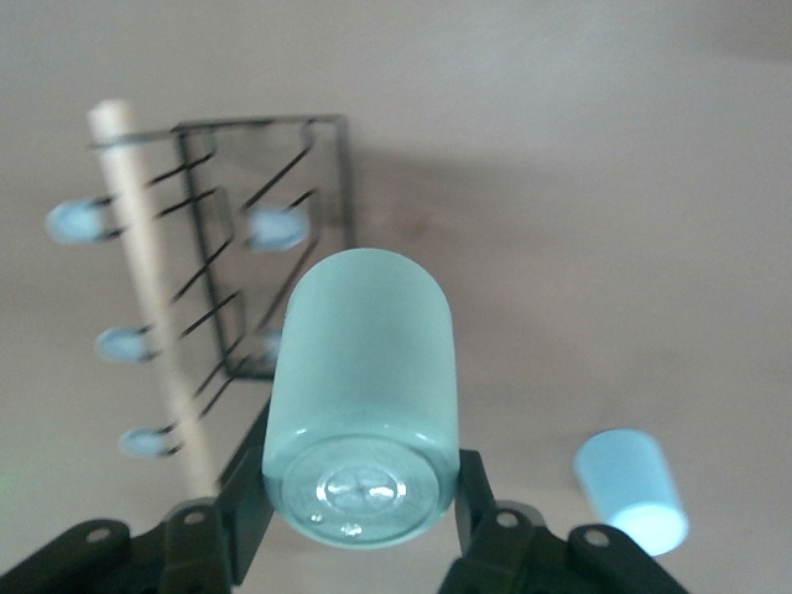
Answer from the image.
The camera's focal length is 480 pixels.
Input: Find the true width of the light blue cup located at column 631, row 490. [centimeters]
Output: 7.2 centimeters
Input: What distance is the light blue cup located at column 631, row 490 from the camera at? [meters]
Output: 0.379 meters
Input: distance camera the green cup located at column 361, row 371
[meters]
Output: 0.143 meters
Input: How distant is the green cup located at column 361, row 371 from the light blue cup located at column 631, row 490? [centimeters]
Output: 33.5 centimeters
